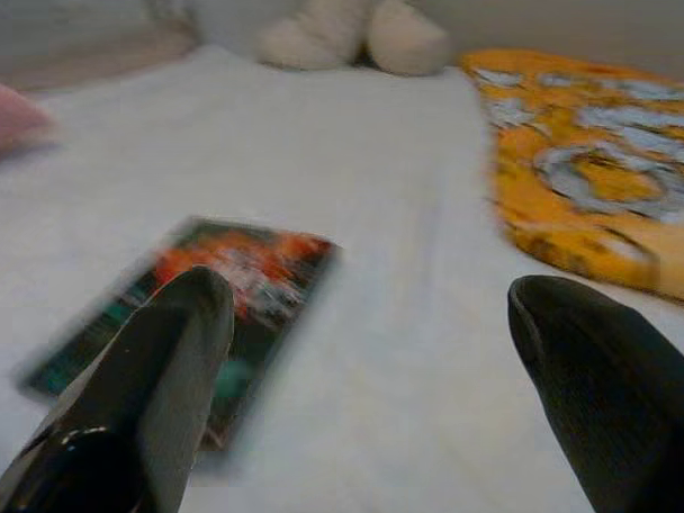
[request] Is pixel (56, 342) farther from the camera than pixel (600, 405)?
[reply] yes
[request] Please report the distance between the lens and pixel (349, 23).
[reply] about 105.0 cm
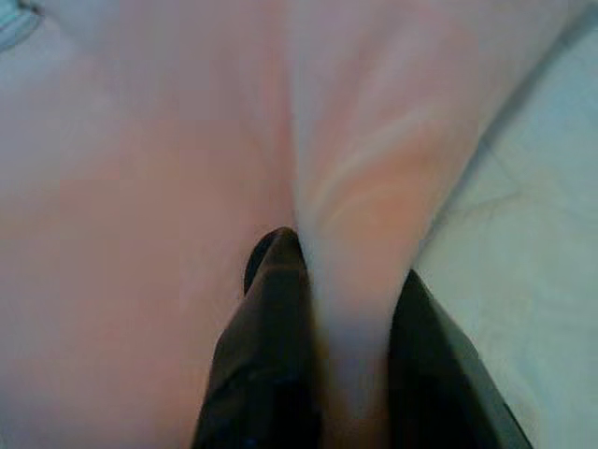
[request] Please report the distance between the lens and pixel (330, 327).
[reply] about 6.3 cm
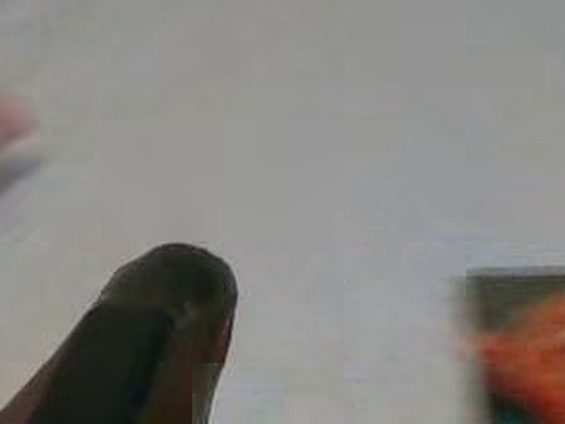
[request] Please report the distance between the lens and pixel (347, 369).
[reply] about 35.8 cm
